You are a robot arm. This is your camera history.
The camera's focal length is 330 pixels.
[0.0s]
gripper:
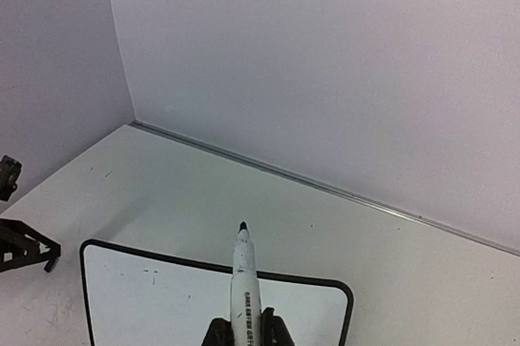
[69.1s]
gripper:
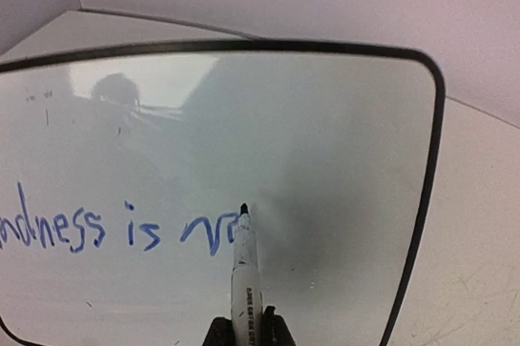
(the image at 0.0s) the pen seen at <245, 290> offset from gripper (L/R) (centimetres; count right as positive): -0.2
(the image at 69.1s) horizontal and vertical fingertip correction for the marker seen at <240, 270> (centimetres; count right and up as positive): -0.4, 1.1
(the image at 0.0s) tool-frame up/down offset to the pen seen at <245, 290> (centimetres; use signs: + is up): 0.6
